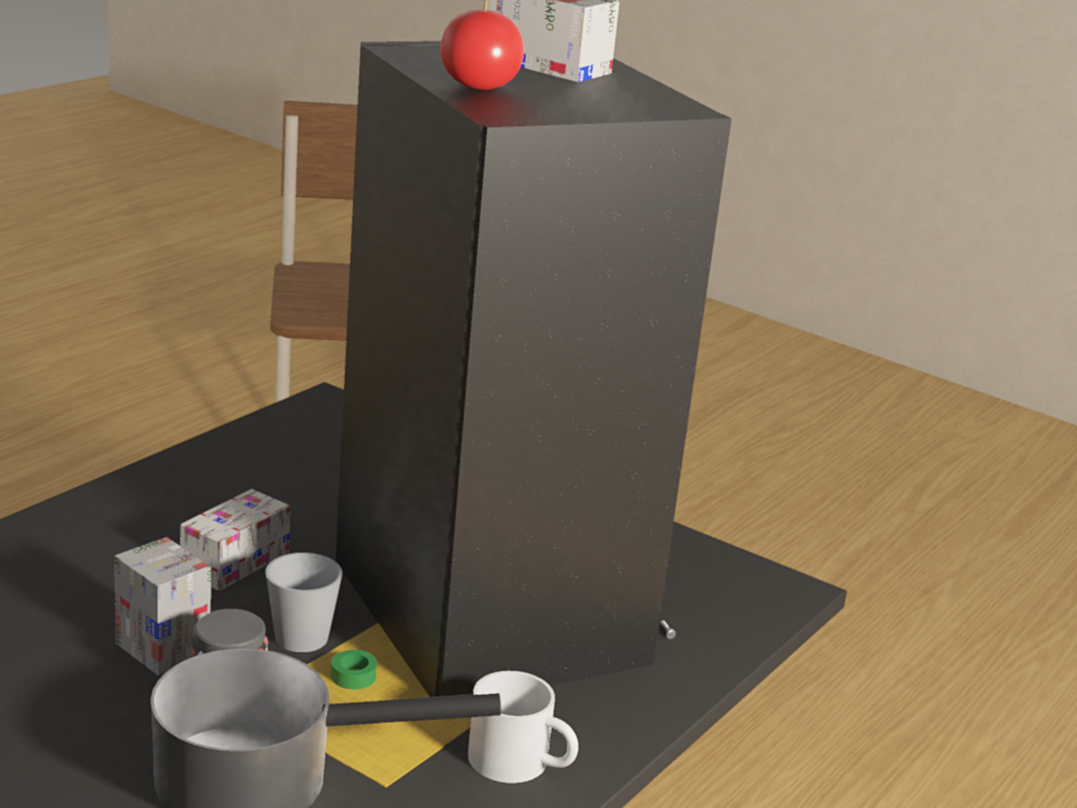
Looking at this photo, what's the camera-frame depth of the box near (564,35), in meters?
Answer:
approx. 1.70 metres
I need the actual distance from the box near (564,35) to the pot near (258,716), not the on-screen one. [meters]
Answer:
approx. 0.77 metres
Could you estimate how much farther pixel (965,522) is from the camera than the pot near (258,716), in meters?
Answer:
approx. 2.36 metres
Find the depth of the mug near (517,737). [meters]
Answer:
approx. 1.66 metres
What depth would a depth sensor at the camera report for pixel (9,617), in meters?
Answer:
approx. 1.86 metres
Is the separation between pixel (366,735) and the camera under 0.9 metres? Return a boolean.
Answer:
false
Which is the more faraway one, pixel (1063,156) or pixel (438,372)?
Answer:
pixel (1063,156)
